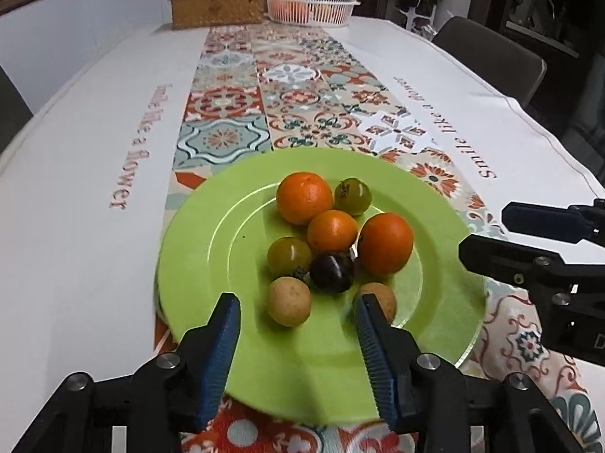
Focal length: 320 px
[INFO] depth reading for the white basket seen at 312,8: 71.4 cm.
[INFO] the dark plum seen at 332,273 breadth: 2.7 cm.
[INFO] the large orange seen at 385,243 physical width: 3.2 cm.
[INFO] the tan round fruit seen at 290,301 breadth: 2.4 cm.
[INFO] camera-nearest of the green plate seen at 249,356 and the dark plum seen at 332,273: The green plate.
